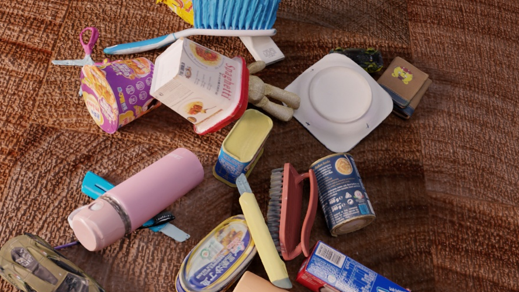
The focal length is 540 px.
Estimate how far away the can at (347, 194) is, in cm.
84.3
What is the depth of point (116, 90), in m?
0.80
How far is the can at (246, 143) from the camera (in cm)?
84.6
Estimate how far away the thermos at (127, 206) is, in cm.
76.6
